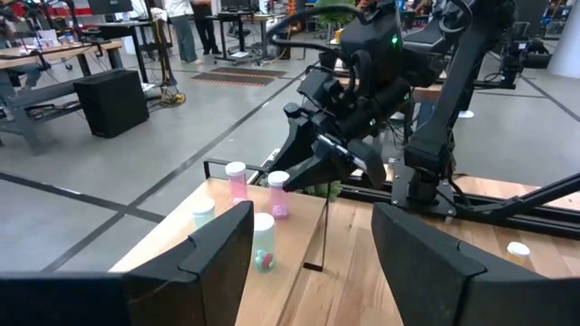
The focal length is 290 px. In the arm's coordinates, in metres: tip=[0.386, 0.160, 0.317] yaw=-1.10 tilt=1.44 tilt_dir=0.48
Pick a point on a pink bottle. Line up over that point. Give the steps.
Pink bottle: at (278, 177)
Going straight down, the gripper lands: below the image
Offset right in the image ≈ -0.031 m
Offset up in the image ≈ 0.231 m
Image right, in the arm's axes = (cos(yaw), sin(yaw)) = (cos(-1.10), sin(-1.10)) = (0.454, -0.891)
Image up, in the arm's axes = (-sin(yaw), cos(yaw)) = (0.891, 0.454)
Move = offset right · image right + offset up · image up = -0.031 · (0.454, -0.891) + 0.231 · (0.891, 0.454) = (0.192, 0.132) m
Target = tip + move = (0.386, 0.160) + (0.192, 0.132) = (0.578, 0.292) m
Distance to move = √(0.192² + 0.132²) = 0.233 m
Lined up to begin with (within 0.02 m)? 0.233 ≥ 0.02, so no
